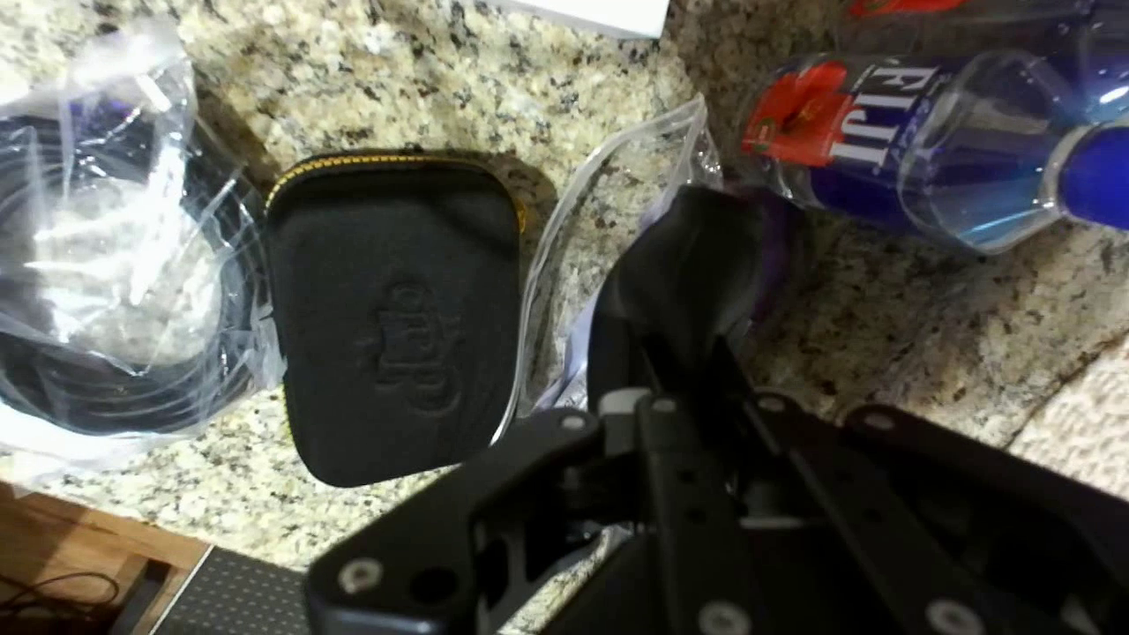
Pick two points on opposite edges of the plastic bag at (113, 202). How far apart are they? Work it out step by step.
Actual span ≈ 15.8 cm
Edge pixels: (92, 40), (147, 448)
Span in pixels = √((147 - 92)² + (448 - 40)²) = 412 px
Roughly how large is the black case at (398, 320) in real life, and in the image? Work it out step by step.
Actual span ≈ 13.3 cm
Edge pixels: (393, 156), (404, 473)
Span in pixels = √((404 - 393)² + (473 - 156)²) = 317 px
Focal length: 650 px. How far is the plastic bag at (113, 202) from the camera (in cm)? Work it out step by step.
Distance from the camera = focal length × actual span / span in pixels = 650 × 15.8 / 412 = 24.9 cm
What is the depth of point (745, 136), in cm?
31.9
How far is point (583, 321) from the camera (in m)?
0.334
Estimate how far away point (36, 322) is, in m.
0.244
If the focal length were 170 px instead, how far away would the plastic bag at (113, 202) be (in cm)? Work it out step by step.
Distance from the camera = focal length × actual span / span in pixels = 170 × 15.8 / 412 = 6.5 cm
